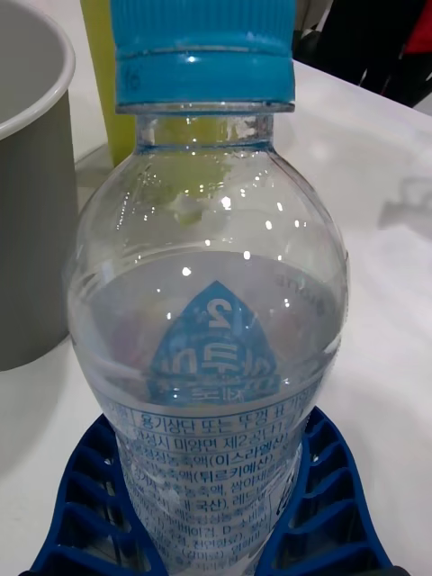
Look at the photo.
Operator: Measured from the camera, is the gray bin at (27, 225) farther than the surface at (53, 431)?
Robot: no
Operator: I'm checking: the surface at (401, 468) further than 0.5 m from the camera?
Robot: no
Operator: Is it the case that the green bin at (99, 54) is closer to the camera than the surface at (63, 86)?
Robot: no
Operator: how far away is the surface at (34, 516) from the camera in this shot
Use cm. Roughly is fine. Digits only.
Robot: 26
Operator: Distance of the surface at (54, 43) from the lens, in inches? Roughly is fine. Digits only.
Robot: 8
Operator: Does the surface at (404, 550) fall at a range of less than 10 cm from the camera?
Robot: no
